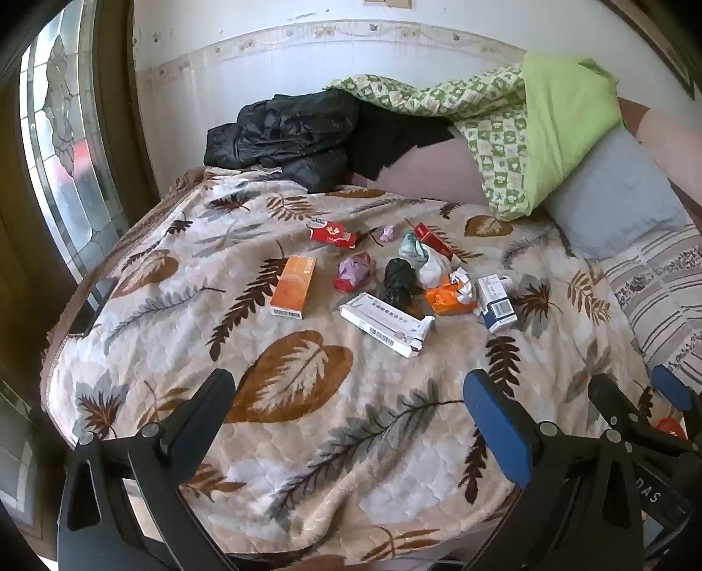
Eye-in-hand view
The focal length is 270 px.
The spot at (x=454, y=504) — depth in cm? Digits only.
19.8

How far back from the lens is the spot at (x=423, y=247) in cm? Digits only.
40.4

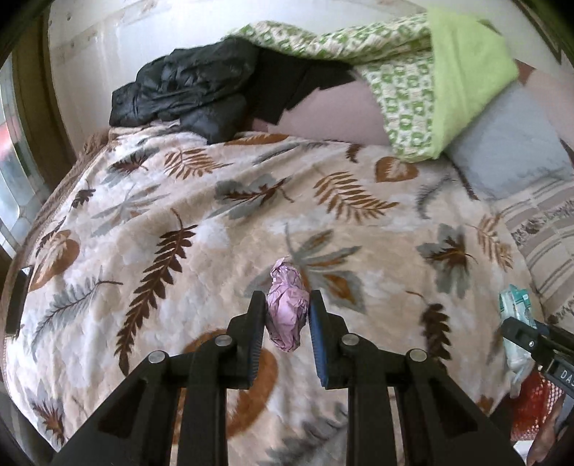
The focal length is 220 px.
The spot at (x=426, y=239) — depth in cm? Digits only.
32.8

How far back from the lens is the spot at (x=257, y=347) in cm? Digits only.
8.2

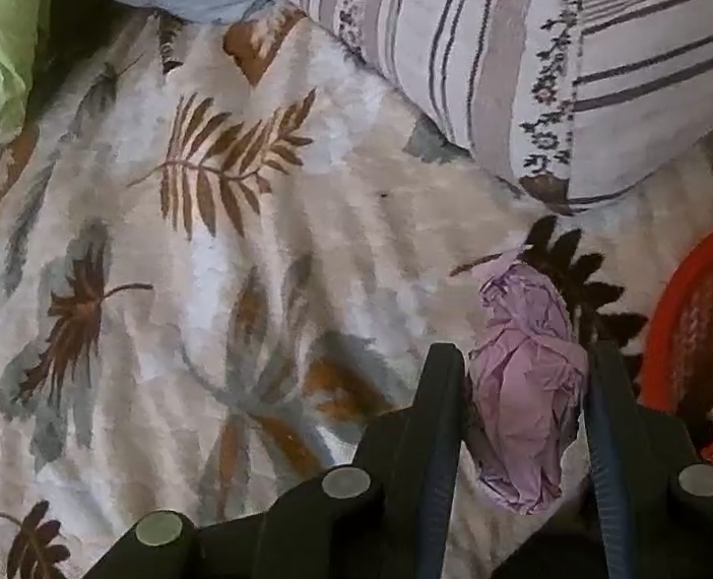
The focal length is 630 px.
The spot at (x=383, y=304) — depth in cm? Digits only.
32.2

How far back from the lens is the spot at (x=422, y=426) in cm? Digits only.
9.7

